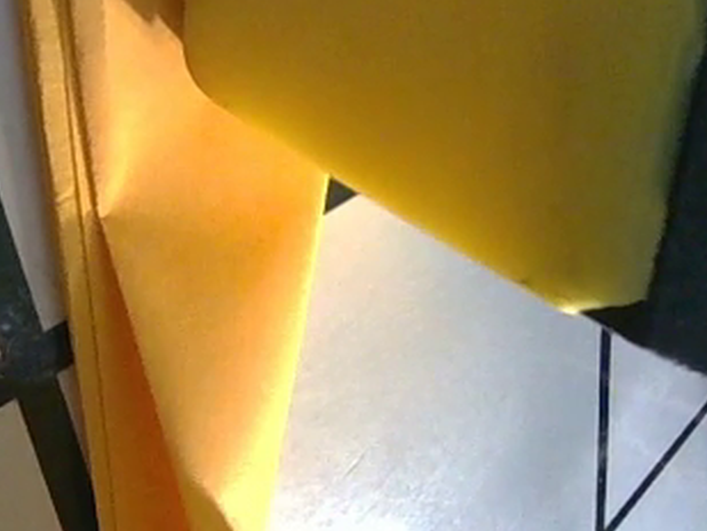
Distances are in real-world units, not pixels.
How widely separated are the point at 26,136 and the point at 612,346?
0.122 m

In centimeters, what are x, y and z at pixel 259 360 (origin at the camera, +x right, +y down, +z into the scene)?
(-0.9, 0.9, 8.7)

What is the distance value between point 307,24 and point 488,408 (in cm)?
8.1

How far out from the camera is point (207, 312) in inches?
3.17

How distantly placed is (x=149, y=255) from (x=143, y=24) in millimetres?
19

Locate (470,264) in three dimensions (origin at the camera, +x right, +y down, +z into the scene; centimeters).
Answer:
(1.5, 0.0, 11.9)

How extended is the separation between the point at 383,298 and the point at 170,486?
3.5cm

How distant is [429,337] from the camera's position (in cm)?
11.5

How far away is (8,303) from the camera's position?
6.7 cm

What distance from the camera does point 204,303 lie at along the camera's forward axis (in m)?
0.080

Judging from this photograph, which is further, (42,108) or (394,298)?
(394,298)

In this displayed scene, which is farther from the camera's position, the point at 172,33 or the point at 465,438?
the point at 465,438

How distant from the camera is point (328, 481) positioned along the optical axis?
105 millimetres

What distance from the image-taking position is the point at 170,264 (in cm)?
7.7

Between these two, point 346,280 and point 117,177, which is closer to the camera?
point 117,177

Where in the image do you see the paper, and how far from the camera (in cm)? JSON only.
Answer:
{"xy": [202, 275], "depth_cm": 8.0}

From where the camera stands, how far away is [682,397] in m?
0.200

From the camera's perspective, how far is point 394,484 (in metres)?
0.117
